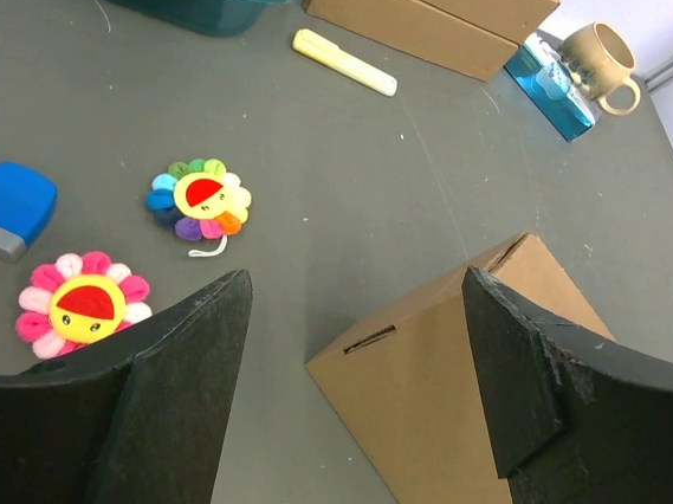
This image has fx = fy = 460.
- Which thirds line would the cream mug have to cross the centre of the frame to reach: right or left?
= left
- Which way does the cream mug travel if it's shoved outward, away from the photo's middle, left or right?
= right
